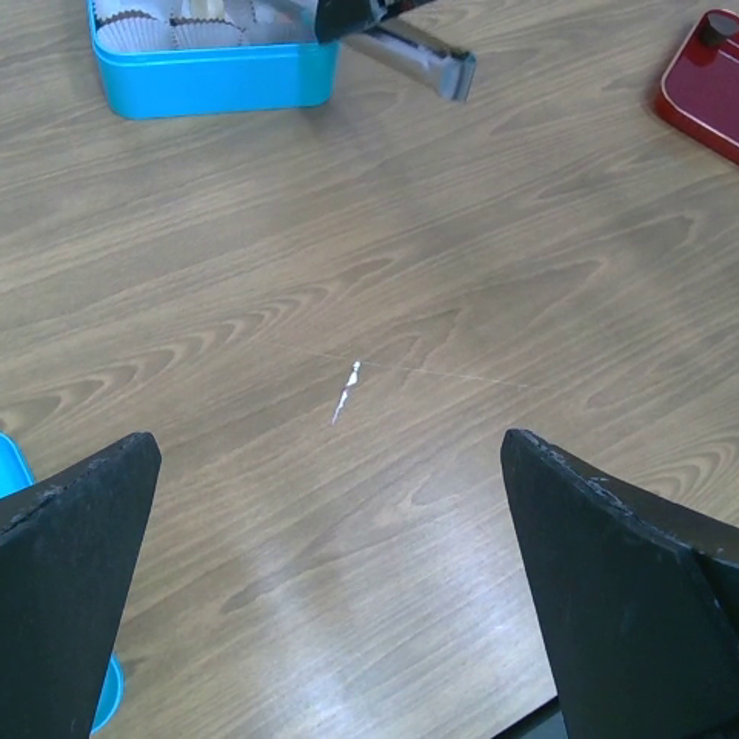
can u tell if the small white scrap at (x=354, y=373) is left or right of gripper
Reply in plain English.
Right for the small white scrap at (x=354, y=373).
